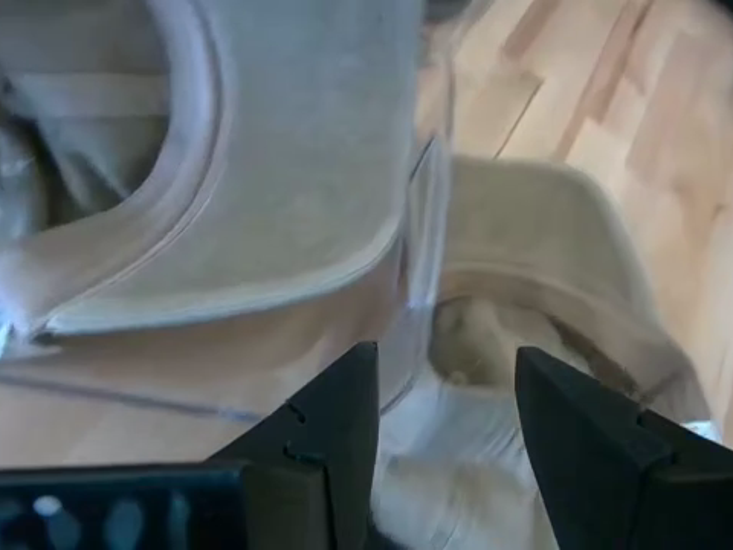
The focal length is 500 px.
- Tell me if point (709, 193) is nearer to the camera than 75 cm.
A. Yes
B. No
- A. Yes
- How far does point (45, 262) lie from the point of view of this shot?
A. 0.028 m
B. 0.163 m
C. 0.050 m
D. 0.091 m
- B. 0.163 m
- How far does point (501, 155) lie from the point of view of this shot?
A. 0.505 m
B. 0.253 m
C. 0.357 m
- C. 0.357 m
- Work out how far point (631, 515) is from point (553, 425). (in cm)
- 2.3 cm
